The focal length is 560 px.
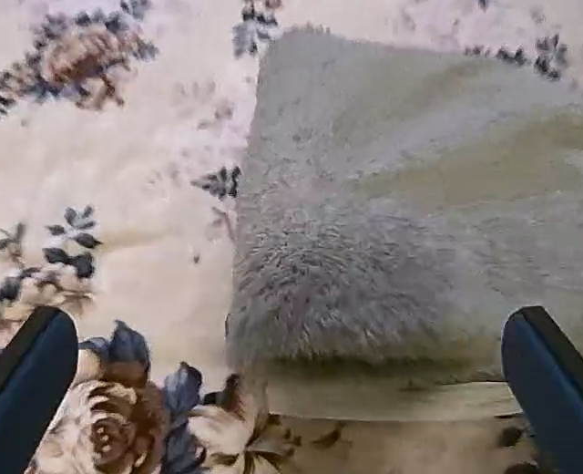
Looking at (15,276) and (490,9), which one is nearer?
(15,276)

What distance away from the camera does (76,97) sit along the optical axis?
0.59 m

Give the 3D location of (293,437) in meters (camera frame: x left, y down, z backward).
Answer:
(-0.002, 0.163, -0.434)

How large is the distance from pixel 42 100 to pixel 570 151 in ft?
1.79

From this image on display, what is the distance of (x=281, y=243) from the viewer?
308 mm

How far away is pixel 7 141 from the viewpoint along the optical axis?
56.3 centimetres

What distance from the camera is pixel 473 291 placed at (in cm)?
29.2

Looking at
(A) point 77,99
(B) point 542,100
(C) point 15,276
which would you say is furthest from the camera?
(A) point 77,99

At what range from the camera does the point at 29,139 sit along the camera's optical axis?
56.4cm

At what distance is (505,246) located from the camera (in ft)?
0.99

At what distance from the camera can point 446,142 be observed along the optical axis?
33.7 cm

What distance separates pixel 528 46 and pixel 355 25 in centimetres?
22.0

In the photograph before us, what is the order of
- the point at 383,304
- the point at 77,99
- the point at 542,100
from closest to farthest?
the point at 383,304 < the point at 542,100 < the point at 77,99

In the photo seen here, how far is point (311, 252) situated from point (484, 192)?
0.11 m

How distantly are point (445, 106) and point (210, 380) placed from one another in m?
0.28

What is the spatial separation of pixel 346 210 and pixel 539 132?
0.469 feet

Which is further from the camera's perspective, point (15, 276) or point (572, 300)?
point (15, 276)

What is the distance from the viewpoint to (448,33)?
626mm

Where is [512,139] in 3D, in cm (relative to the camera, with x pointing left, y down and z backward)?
(-14.2, -5.9, -33.5)

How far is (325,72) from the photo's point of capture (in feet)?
1.23

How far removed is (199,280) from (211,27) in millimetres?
318

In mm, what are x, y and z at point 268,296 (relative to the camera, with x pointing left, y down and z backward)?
(12, 32, -302)
